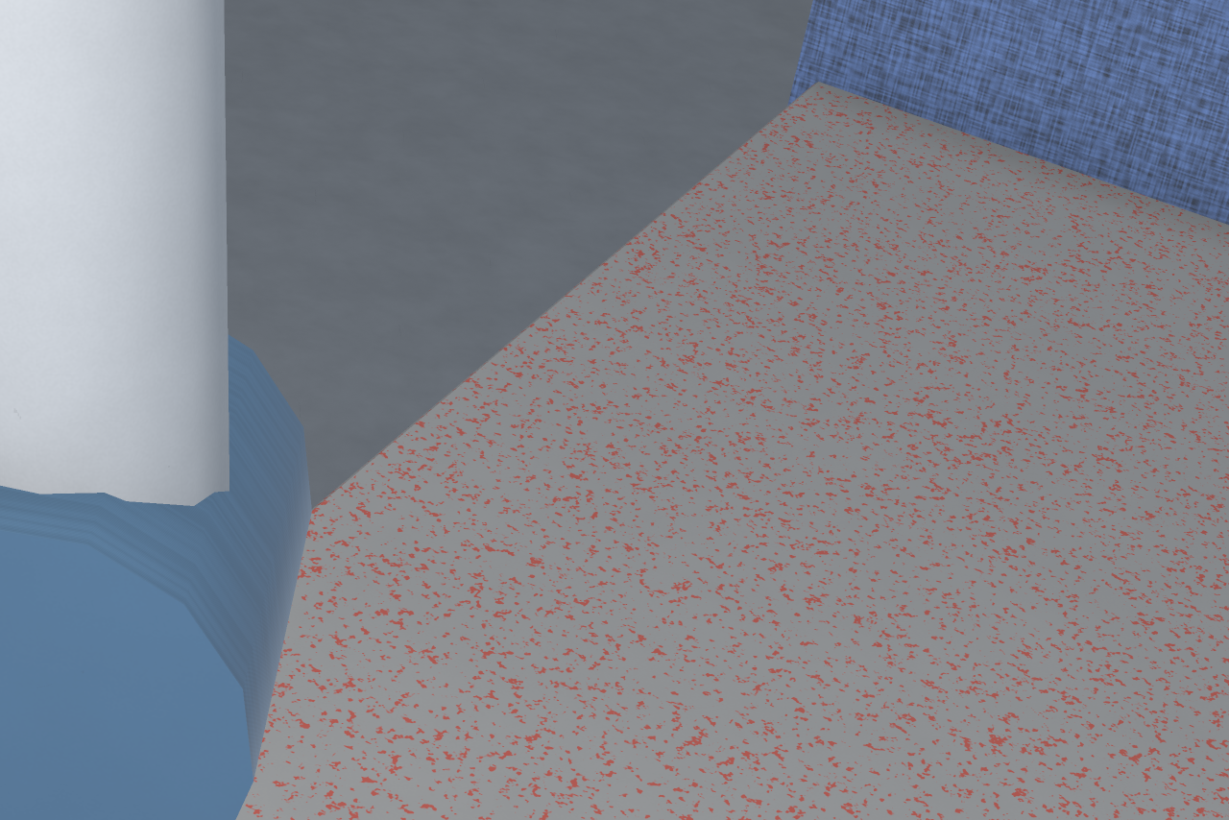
Question: Under 130 cm from the camera, the surface at [239, 185]?
Answer: Nope.

Question: what is distance of the surface at [637, 190] to the camera
Roughly is fine.
Answer: About 296 cm.

Question: Give the depth of the surface at [185, 802] relative to the camera. Roughly is fine.
Answer: About 65 cm.

Question: How far from the camera would you say the surface at [250, 811] is? Roughly is fine.
Answer: About 92 cm.

